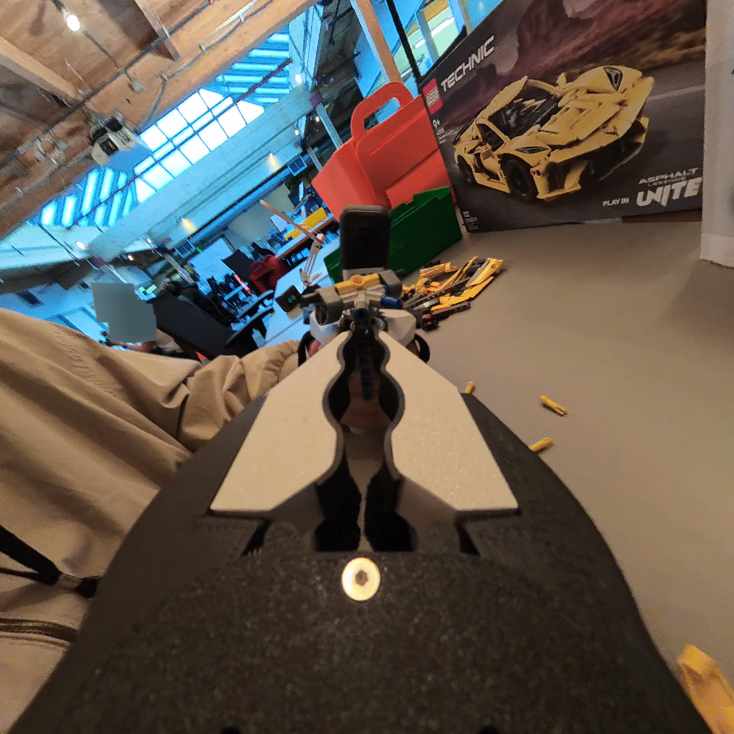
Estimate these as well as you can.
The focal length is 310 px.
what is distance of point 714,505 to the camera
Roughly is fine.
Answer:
Approximately 15 centimetres.
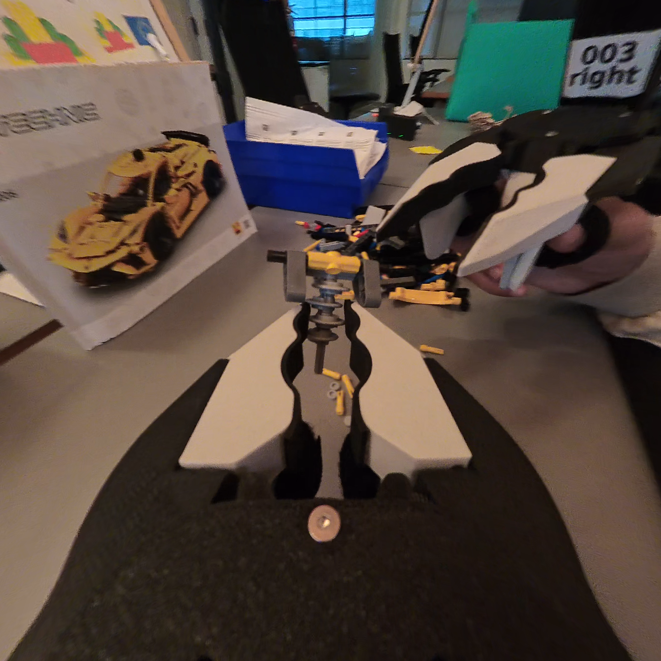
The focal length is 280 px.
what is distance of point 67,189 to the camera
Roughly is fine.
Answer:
Approximately 22 centimetres.
